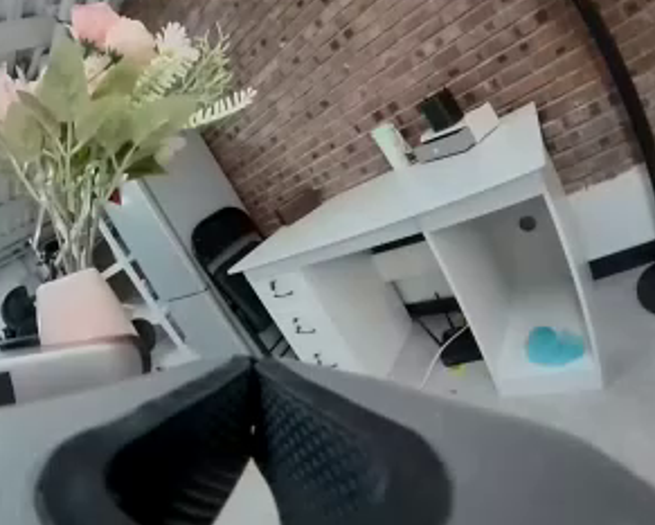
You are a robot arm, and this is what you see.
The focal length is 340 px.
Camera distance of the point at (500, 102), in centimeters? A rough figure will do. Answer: 116cm from the camera.
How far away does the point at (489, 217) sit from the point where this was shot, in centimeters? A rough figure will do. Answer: 131cm, roughly.
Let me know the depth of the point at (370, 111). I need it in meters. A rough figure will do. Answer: About 1.40m.
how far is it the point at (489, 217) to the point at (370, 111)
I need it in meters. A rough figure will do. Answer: Just about 0.65m.
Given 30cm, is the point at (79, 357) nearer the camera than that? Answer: yes
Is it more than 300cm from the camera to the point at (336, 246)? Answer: no
